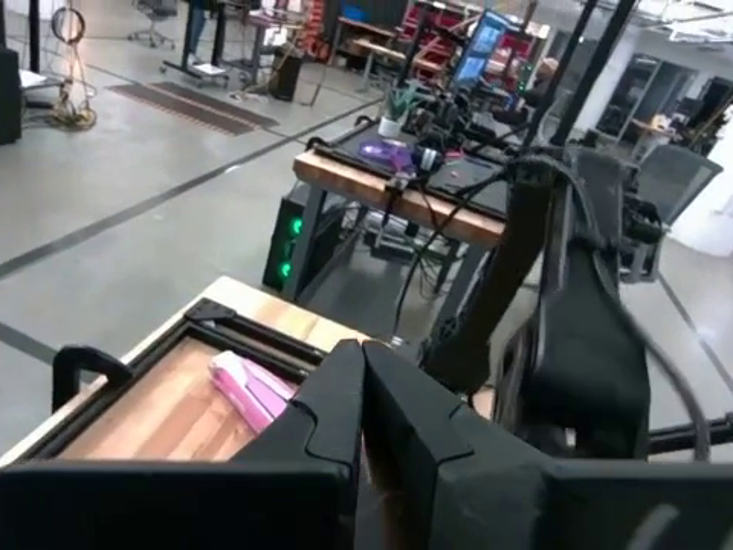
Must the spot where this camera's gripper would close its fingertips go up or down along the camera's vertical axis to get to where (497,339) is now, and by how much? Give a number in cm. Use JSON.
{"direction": "down", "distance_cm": 5.9}

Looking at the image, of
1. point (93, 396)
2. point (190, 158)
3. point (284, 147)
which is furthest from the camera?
point (284, 147)

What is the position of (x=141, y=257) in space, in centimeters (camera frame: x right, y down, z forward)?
(-115.1, -9.0, 242.9)

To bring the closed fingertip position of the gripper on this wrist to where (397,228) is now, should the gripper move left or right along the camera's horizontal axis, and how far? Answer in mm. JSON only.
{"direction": "right", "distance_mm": 170}

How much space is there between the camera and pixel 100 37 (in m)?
5.900

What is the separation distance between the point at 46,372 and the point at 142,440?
55.04 inches

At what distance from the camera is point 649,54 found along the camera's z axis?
5186 mm

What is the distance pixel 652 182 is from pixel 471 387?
275.6cm

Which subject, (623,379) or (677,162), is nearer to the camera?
(623,379)

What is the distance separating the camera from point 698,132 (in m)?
5.093

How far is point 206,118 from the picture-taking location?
4.780 m

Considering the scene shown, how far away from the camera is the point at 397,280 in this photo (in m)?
2.771

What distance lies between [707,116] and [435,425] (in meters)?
6.233

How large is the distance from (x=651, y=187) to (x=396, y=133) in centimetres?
158.4

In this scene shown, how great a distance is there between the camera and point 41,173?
2.861 m

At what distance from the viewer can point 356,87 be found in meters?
6.405

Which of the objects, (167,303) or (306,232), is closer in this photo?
(306,232)

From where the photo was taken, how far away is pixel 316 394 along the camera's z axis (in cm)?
7.5

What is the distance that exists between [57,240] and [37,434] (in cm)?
220.7

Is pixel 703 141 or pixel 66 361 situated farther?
pixel 703 141

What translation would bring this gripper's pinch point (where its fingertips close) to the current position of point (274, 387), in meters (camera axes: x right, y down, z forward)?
(-0.124, 0.129, 0.537)

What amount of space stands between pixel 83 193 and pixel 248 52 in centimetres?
402.8

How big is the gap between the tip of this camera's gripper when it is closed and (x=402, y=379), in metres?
0.027

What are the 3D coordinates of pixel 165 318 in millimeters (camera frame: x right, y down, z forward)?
(-874, 189, 2076)

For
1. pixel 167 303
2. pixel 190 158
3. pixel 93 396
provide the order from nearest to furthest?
pixel 93 396
pixel 167 303
pixel 190 158

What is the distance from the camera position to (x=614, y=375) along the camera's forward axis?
31.7cm

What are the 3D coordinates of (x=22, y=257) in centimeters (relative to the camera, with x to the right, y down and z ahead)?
(-158.8, -8.2, 213.6)
